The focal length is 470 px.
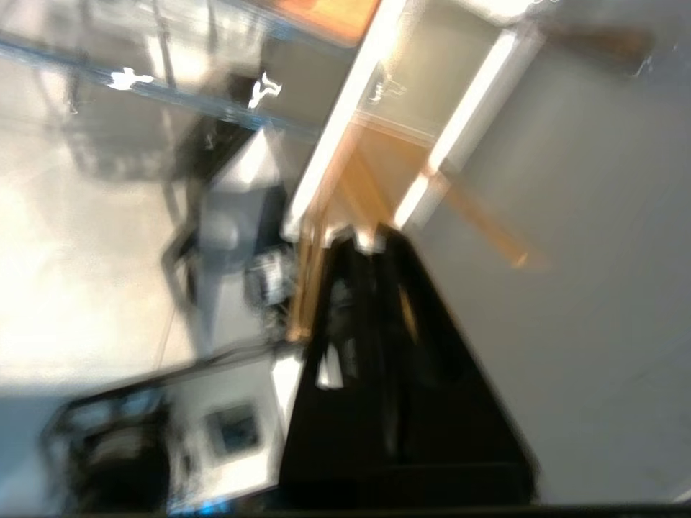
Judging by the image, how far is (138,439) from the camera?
1.353 ft

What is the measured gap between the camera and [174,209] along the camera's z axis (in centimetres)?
92.2

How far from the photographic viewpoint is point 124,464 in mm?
396

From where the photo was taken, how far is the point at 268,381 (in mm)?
472

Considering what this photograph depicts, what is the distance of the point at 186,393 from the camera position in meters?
0.458

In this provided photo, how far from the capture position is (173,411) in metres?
0.452

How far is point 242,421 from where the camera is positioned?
1.565 ft

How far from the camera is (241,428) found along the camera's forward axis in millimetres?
480
